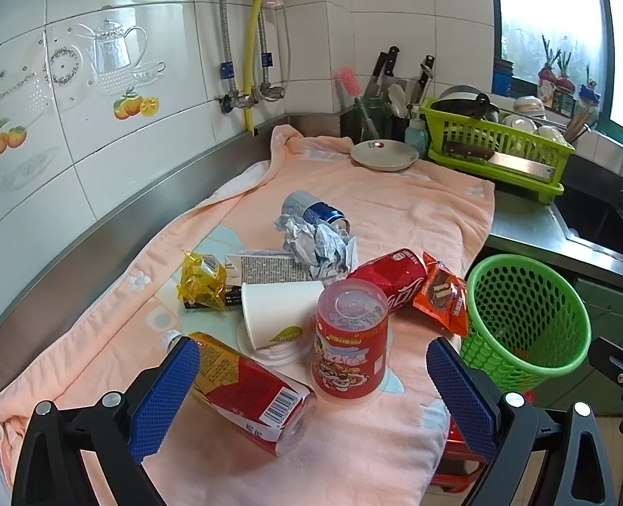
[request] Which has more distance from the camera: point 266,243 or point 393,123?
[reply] point 393,123
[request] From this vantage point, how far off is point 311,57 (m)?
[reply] 0.660 metres
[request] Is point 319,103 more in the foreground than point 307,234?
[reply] no
